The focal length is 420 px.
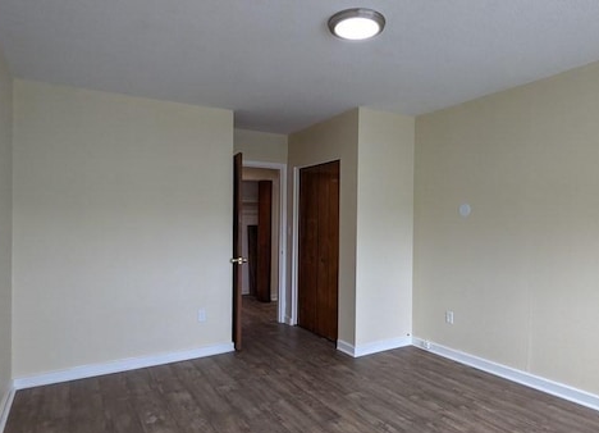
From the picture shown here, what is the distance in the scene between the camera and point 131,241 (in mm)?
3937

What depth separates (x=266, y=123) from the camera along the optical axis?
192 inches

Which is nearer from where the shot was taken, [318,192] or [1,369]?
[1,369]

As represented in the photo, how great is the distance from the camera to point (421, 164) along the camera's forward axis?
446 cm

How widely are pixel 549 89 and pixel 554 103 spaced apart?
125 mm

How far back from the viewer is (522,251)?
340 centimetres

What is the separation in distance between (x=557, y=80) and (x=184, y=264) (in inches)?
142

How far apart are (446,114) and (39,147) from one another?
144 inches

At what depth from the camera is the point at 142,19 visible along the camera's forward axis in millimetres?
2494

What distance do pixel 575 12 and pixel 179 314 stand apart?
12.7ft

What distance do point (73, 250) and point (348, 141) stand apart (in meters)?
2.71

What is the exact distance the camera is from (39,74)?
347 centimetres

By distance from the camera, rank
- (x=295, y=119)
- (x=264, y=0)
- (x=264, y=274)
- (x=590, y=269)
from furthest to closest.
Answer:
(x=264, y=274) > (x=295, y=119) > (x=590, y=269) > (x=264, y=0)

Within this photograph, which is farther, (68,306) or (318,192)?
(318,192)

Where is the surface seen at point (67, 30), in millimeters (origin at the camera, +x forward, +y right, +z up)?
(2665, -1370, 1101)

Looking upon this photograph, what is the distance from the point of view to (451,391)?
323 centimetres

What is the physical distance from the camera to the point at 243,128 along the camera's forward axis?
5.17m

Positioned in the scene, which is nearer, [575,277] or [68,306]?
[575,277]

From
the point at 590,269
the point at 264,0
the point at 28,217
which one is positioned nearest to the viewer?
the point at 264,0

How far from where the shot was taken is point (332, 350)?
4352 millimetres

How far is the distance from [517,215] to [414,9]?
2.05 meters

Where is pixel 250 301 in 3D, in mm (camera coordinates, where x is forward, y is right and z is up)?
(7015, -804, -1429)

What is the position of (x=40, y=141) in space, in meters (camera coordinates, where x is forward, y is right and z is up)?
(3.63, -2.10, 0.60)
